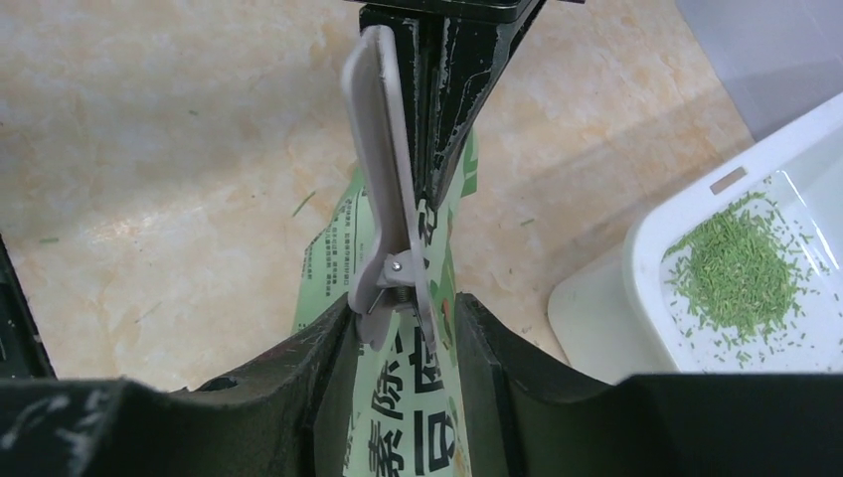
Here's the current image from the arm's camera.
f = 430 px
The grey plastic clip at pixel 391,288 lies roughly 16 millimeters from the fingertips.
